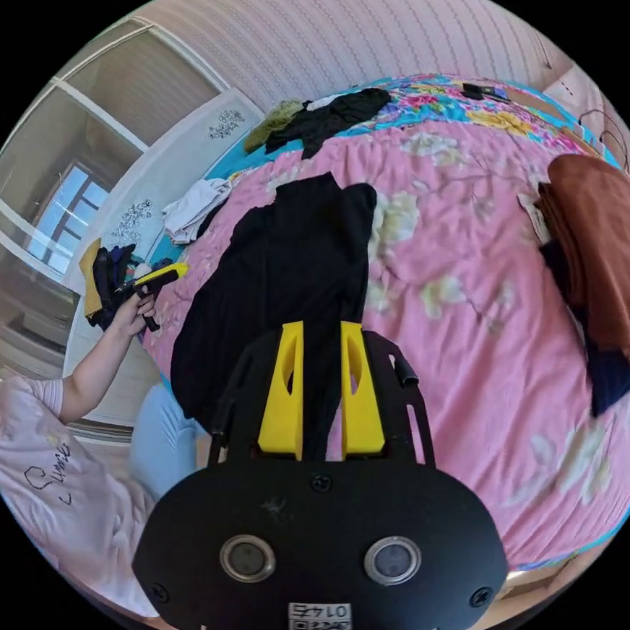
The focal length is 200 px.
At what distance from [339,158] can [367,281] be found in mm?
439

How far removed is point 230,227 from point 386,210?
1.682 feet

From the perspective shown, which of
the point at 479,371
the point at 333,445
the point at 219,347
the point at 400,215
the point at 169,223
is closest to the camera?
the point at 479,371

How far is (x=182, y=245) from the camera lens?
0.865 m

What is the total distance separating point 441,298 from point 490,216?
7.33 inches

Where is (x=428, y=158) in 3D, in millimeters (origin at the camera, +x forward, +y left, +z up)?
(329, -247, 351)

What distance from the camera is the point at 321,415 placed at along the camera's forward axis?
0.244 meters

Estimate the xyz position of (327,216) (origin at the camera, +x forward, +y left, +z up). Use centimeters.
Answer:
(38.3, -2.5, 19.9)

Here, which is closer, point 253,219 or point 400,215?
point 400,215

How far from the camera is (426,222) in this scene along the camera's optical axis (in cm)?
28.9

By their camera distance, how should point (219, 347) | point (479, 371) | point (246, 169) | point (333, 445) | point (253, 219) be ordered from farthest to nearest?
point (246, 169)
point (253, 219)
point (219, 347)
point (333, 445)
point (479, 371)

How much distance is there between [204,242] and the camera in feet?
2.307

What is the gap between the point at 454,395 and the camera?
0.605 ft

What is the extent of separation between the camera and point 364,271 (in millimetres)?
296

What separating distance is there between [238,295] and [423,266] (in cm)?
35.6

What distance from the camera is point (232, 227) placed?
61.0 centimetres

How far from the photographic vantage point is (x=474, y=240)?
239mm

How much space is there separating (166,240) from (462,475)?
5.242 feet

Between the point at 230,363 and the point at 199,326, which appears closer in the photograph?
the point at 230,363

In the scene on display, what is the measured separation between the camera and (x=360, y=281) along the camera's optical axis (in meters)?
0.288

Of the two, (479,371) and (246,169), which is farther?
(246,169)

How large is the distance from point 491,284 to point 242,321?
42.0cm

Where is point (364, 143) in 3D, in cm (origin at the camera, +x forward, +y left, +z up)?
(46.0, -14.0, 50.4)
